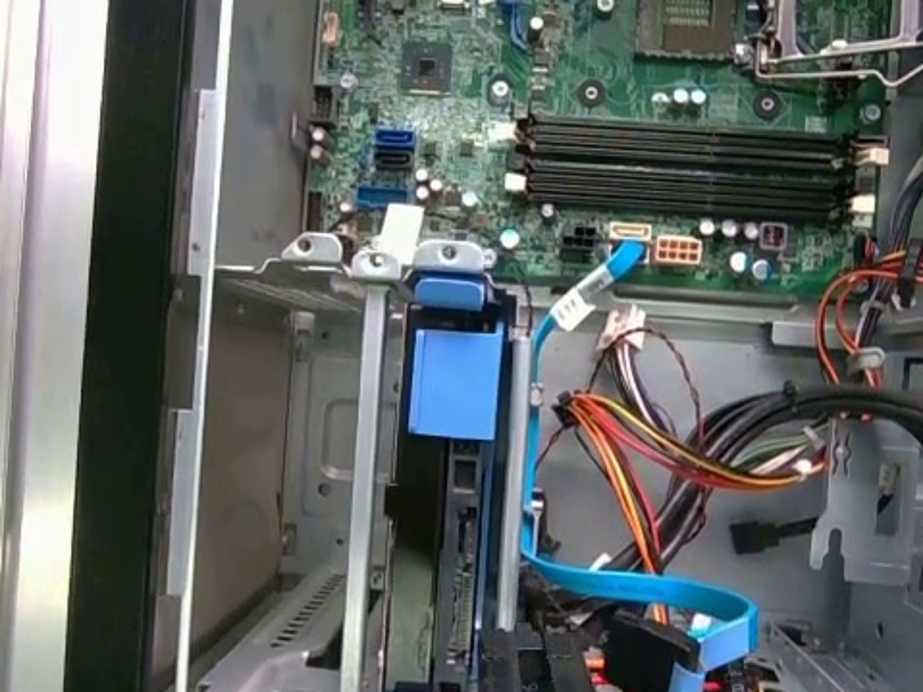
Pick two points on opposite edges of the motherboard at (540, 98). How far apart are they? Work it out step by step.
Actual size ≈ 24.4 cm
Edges: (315, 98), (885, 98)
Size in pixels = 885 - 315 = 570 px
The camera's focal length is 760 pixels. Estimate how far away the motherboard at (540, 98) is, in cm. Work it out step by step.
Depth = focal length · actual size / size in pixels = 760 · 24.4 / 570 = 32.5 cm
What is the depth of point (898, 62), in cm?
30.7
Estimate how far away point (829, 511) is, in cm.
28.2
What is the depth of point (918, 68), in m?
0.303
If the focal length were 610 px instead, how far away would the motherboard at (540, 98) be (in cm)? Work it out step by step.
Depth = focal length · actual size / size in pixels = 610 · 24.4 / 570 = 26.1 cm
